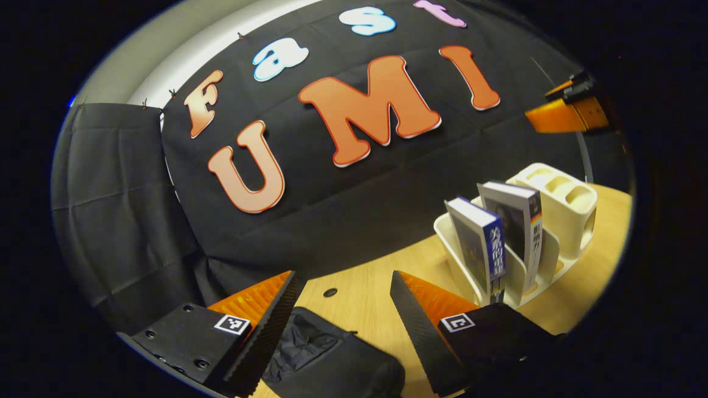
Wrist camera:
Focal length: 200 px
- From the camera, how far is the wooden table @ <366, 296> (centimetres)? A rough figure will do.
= 54
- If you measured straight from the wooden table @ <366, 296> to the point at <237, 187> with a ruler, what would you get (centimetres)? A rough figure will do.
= 64
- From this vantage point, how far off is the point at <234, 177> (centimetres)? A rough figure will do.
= 63
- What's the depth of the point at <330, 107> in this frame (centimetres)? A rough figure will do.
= 55
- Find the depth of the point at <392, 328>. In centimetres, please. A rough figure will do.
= 37
